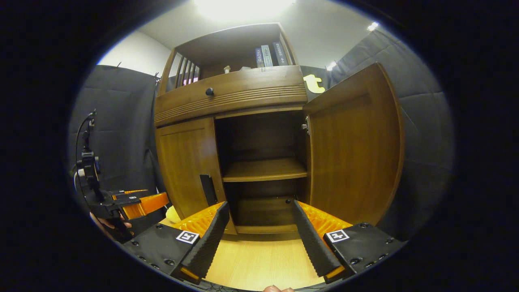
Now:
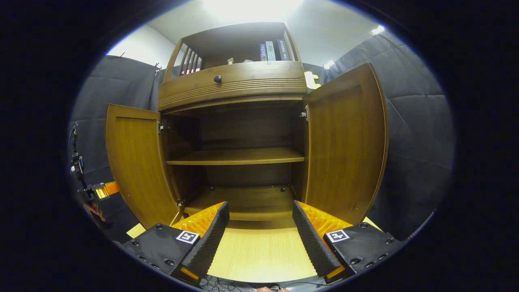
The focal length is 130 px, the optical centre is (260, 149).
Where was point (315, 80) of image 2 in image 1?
[318, 83]
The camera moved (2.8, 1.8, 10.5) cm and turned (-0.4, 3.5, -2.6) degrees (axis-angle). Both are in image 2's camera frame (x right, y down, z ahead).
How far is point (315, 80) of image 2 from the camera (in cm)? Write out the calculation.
In image 1: (318, 83)
Lens distortion: too large to triangulate
Depth by eye ≈ 108.2 cm
